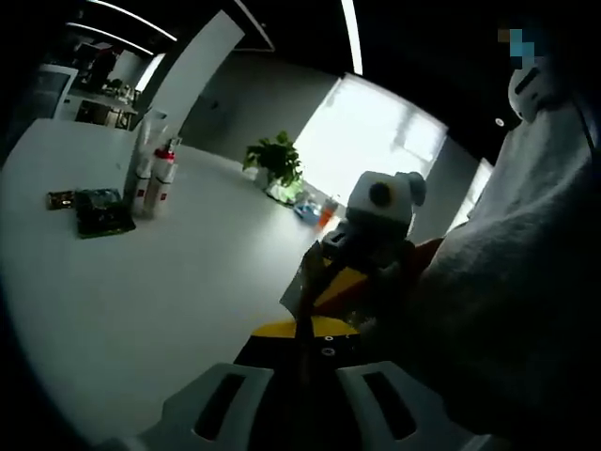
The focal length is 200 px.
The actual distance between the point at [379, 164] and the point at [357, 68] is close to 135cm.
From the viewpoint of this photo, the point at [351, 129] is 241cm away.
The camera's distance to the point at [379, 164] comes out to 237cm.
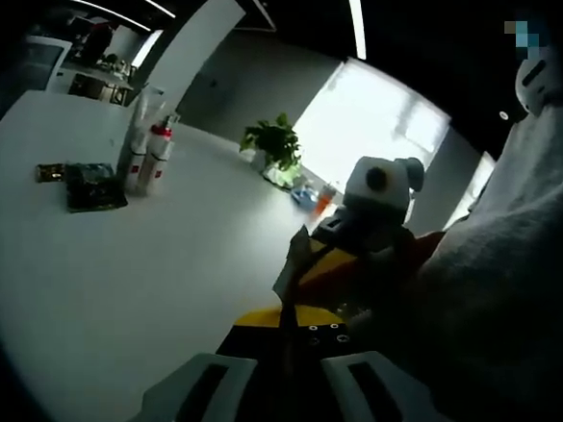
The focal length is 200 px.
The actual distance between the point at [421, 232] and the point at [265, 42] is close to 373cm.
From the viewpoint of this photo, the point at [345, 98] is 234cm away.
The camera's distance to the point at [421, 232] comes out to 213cm.
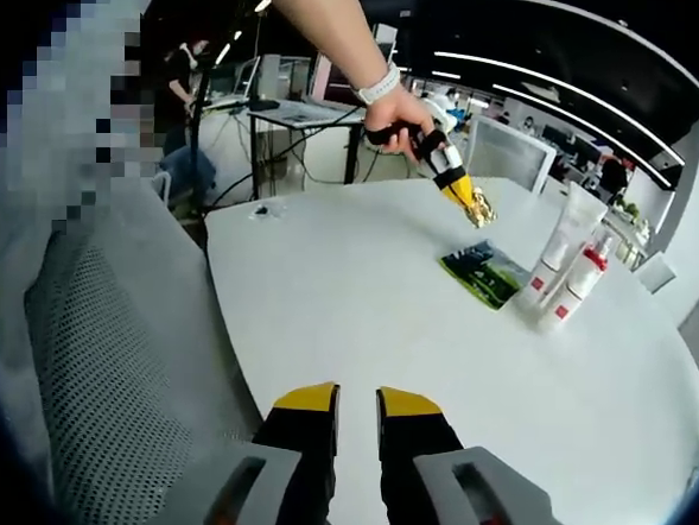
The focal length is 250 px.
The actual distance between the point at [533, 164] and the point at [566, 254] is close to 97cm.
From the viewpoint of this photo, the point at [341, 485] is 13cm away.
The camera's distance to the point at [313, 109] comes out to 63cm.
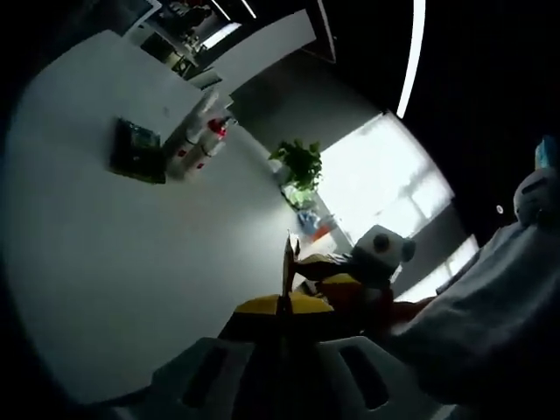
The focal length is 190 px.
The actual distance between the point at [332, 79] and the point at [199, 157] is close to 338cm.
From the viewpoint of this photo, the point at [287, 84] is 284cm away.
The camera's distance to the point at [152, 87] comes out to 40cm.
